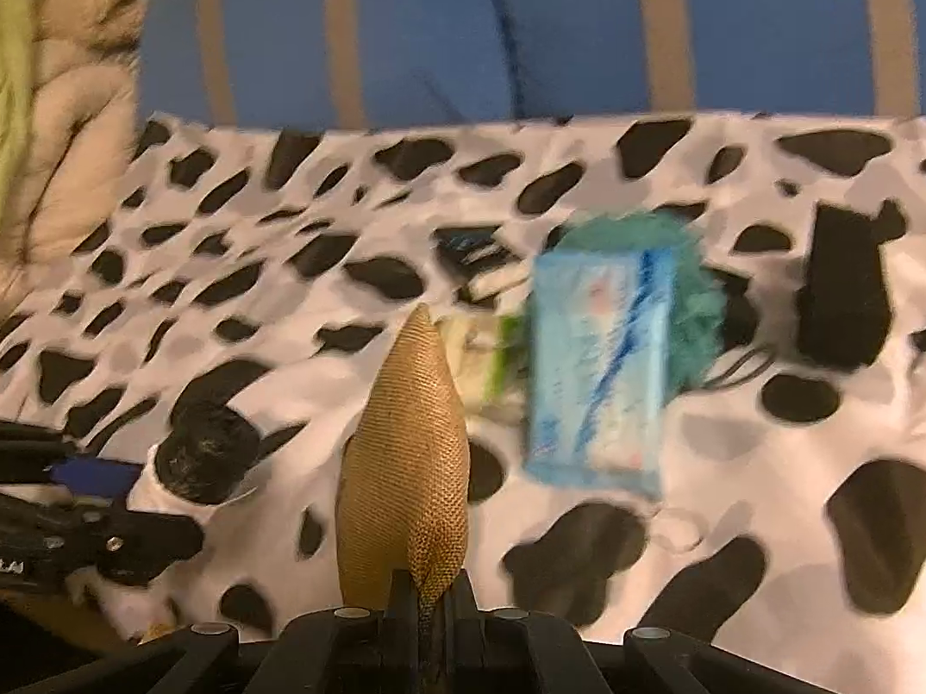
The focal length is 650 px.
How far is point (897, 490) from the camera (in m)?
0.254
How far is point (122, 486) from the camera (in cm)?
27.5
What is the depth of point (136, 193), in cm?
80.5
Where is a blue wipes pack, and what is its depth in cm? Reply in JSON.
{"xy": [602, 307], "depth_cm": 31.6}
